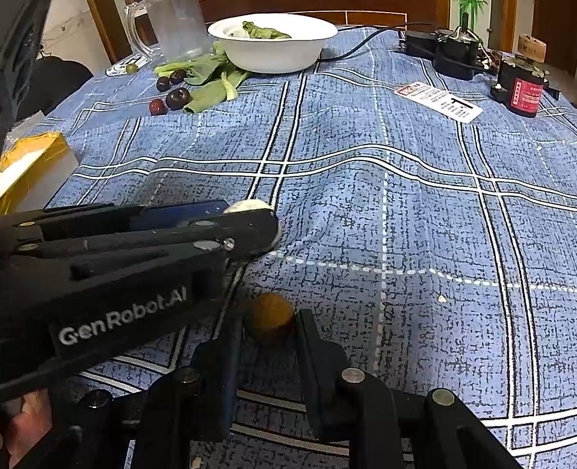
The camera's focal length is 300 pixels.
**Question:** Say the depth of the surface at <257, 346>. Reply in plain English.
**Answer:** Looking through the camera, the surface at <257, 346> is about 12.3 cm away.

**Question:** Quick one: depth of the surface at <368, 5>? Reply in plain English.
**Answer:** The estimated depth of the surface at <368, 5> from the camera is 73.8 cm.

**Question:** Quick one: depth of the surface at <179, 394>? Reply in plain English.
**Answer:** The surface at <179, 394> is at a depth of 6.5 cm.

**Question:** What is the direct line distance between the surface at <422, 379> and the surface at <179, 394>? Reply in plain English.
**Answer:** distance from the surface at <422, 379> to the surface at <179, 394> is roughly 9.4 cm

**Question:** what depth is the surface at <96, 223> at
Reply in plain English.
**Answer:** In this image, the depth of the surface at <96, 223> is roughly 11.9 cm.

**Question:** Report the depth value at the surface at <307, 210>. Reply in plain English.
**Answer:** The picture puts the surface at <307, 210> at a depth of 16.9 cm.

**Question:** i need the depth for the surface at <422, 379>
Reply in plain English.
**Answer:** The camera depth at the surface at <422, 379> is 10.4 cm.

